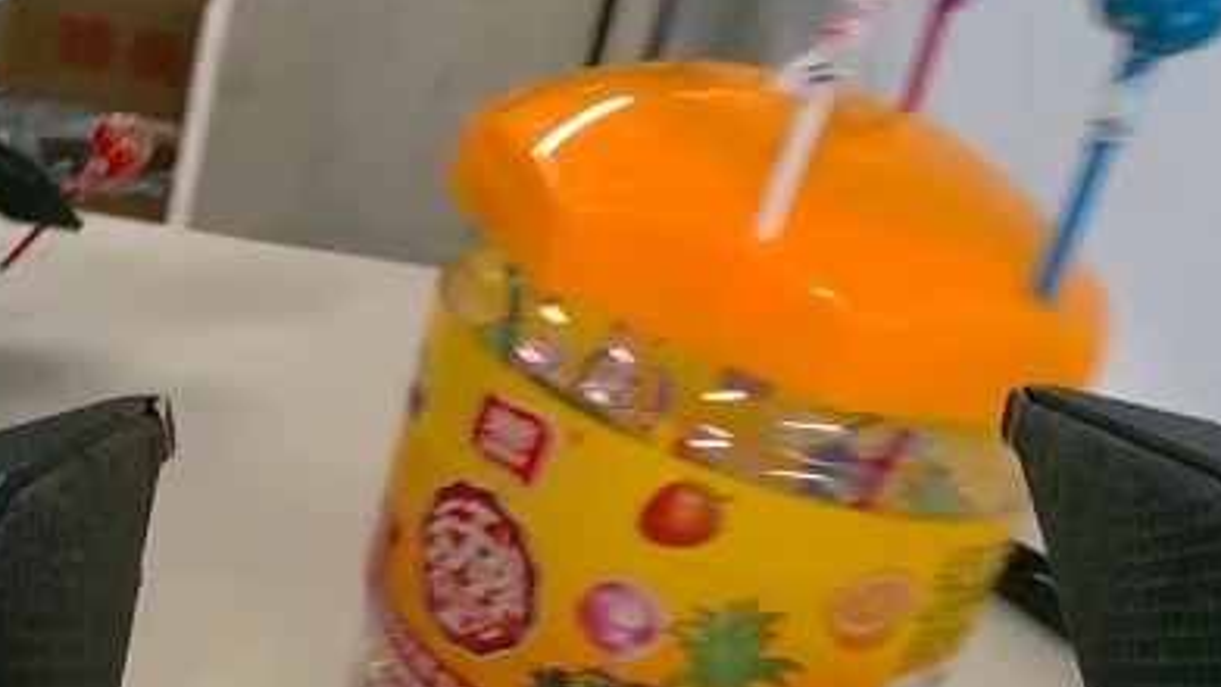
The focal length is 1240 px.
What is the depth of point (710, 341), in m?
0.22
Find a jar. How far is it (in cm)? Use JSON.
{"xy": [669, 647], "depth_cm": 23.8}
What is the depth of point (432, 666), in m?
0.27
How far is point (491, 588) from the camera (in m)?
0.25
